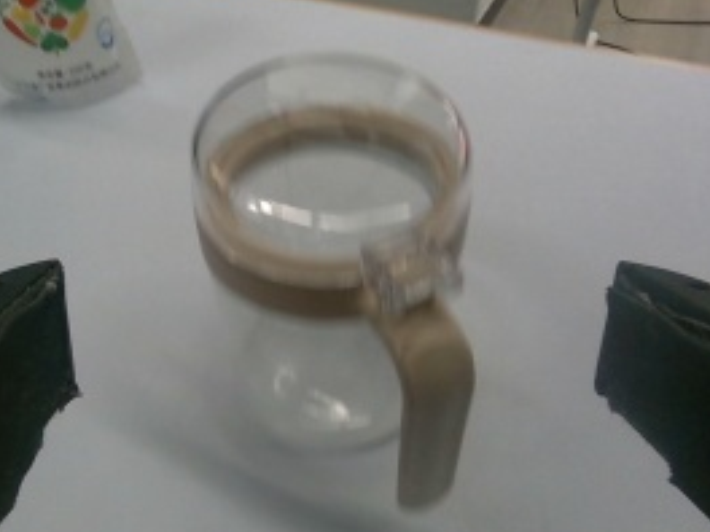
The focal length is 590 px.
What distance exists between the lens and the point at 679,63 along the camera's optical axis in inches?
16.03

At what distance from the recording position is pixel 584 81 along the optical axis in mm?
389

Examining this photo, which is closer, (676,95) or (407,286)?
(407,286)

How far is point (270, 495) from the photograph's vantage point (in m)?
0.199

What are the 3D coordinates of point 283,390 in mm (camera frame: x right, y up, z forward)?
(-28, -48, 227)

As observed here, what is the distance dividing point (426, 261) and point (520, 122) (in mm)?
245

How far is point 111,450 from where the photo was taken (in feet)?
0.678

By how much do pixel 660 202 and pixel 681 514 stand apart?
15.9cm

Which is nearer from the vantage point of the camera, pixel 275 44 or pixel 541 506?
pixel 541 506

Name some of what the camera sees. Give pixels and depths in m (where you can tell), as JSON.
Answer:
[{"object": "jug", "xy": [332, 243]}, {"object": "handle", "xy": [426, 393], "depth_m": 0.137}]

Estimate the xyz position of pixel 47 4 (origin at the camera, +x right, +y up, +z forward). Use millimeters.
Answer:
(-179, 153, 315)

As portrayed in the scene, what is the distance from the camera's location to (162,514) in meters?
0.192

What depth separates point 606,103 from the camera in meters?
0.371

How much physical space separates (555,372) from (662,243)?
0.097 metres

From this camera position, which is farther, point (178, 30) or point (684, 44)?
point (684, 44)

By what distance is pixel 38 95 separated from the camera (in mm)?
355

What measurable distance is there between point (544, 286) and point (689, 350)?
0.625 ft

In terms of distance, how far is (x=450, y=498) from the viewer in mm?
202
